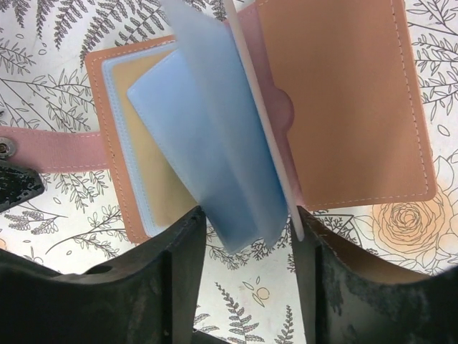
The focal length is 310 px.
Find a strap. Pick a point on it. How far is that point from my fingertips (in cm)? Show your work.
Where the fingertips would meet: pixel (248, 213), depth ≈ 14.9 cm
Strap: pixel (51, 152), depth ≈ 15.1 cm
Ahead = object depth − fingertip depth = 15.1 − 14.9 = 0.2 cm
Right of the fingertips ≈ -9.7 cm
Down from the fingertips ≈ -3.0 cm
Distance = √(ahead² + right² + down²) = √(0.2² + (-9.7)² + (-3.0)²) = 10.2 cm
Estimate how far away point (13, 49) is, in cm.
18.1
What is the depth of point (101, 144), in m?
0.165
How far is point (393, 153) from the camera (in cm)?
13.3
